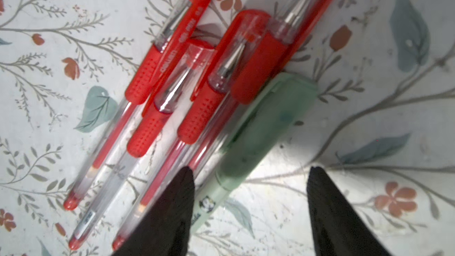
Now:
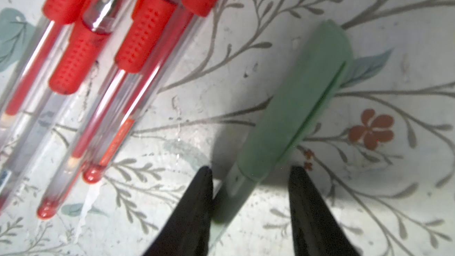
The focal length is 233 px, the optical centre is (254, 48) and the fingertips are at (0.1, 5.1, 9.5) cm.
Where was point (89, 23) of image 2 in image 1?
[158, 106]
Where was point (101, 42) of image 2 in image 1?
[166, 119]
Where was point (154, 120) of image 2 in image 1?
[206, 177]
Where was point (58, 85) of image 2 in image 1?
[134, 151]
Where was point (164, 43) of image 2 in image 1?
[215, 122]
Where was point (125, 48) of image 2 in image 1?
[186, 126]
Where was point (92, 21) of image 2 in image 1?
[160, 104]
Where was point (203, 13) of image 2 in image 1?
[246, 102]
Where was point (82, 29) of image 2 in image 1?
[153, 111]
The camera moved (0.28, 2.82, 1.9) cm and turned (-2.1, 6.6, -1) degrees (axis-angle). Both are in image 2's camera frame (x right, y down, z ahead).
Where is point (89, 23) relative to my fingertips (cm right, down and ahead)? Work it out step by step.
Same point in image 1: (158, 106)
Lens distortion: small, but non-square pixels can throw off triangulation
Depth ~ 8.3 cm
Right of the camera = (x - centre x) * depth / focal length = (89 - 254) * 8.3 / 233 = -5.9 cm
Down from the camera = (y - centre y) * depth / focal length = (23 - 48) * 8.3 / 233 = -0.9 cm
From the fingertips = (right, down, depth) - fingertips = (-5.9, -0.9, 8.3) - (0.1, 5.1, 9.5) = (-6.0, -6.0, -1.2) cm
Between the fingers? no
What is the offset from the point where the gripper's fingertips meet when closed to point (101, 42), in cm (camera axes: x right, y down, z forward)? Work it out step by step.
Same point in image 1: (166, 119)
Lens distortion: small, but non-square pixels can throw off triangulation
Depth ~ 8.7 cm
Right of the camera = (x - centre x) * depth / focal length = (101 - 254) * 8.7 / 233 = -5.7 cm
Down from the camera = (y - centre y) * depth / focal length = (42 - 48) * 8.7 / 233 = -0.2 cm
From the fingertips = (right, down, depth) - fingertips = (-5.7, -0.2, 8.7) - (0.1, 5.1, 9.5) = (-5.8, -5.3, -0.8) cm
Between the fingers? no
